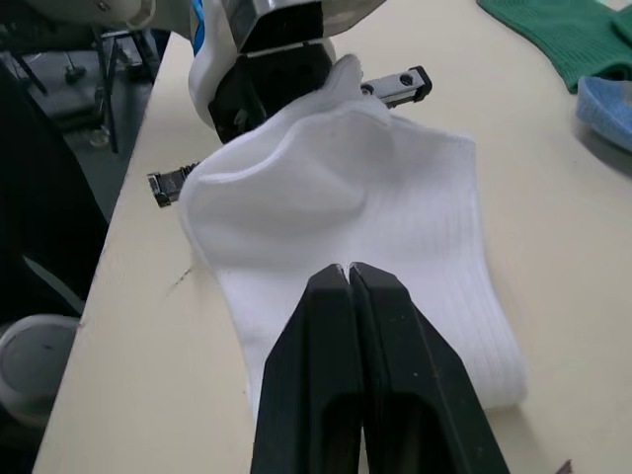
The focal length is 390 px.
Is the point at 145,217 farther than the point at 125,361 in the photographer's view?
Yes

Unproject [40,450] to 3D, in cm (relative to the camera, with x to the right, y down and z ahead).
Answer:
(-9.5, 7.5, 13.3)

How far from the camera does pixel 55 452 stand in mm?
132

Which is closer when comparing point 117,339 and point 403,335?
point 403,335

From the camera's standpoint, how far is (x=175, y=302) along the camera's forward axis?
16.8 centimetres

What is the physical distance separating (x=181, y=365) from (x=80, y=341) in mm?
49

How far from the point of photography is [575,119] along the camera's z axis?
0.739 feet

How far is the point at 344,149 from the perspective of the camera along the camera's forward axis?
12.8cm

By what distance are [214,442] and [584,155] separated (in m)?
0.222

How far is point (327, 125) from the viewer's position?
0.403 ft

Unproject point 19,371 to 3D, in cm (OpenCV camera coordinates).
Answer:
(-20.3, 9.5, 26.5)

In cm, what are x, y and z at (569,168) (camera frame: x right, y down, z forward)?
(13.1, -3.4, 19.8)

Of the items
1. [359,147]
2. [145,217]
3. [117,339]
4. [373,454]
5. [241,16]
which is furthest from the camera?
[145,217]

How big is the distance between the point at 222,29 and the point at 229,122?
37 millimetres

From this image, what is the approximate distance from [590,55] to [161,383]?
0.329 meters

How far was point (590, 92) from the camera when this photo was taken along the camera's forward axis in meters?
0.206

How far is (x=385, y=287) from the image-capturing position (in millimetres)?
76

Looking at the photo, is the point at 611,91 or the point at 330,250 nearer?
the point at 330,250

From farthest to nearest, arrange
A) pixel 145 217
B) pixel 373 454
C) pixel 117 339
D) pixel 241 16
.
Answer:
pixel 145 217 > pixel 117 339 > pixel 241 16 > pixel 373 454

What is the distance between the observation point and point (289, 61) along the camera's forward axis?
13.0 centimetres

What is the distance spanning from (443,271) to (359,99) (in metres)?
0.064

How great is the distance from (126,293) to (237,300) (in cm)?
7.7

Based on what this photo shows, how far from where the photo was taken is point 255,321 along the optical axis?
0.121 meters
